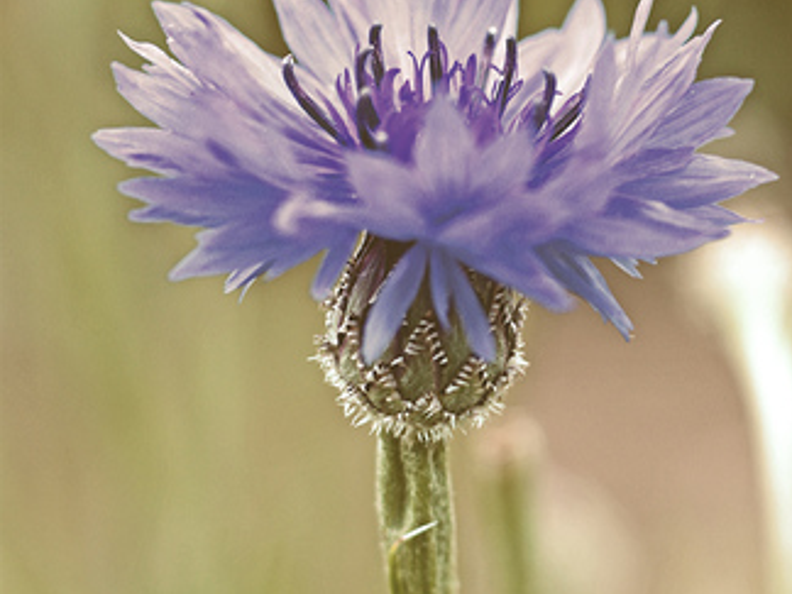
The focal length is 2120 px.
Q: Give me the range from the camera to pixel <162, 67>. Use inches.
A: It's about 5.0 in away.
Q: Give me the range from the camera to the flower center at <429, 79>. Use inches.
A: It's about 5.3 in away.
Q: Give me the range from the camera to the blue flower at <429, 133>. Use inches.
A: It's about 4.6 in away.
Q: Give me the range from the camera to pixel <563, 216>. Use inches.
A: It's about 4.6 in away.
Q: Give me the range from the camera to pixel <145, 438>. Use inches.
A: It's about 8.7 in away.
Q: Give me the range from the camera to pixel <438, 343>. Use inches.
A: It's about 4.8 in away.
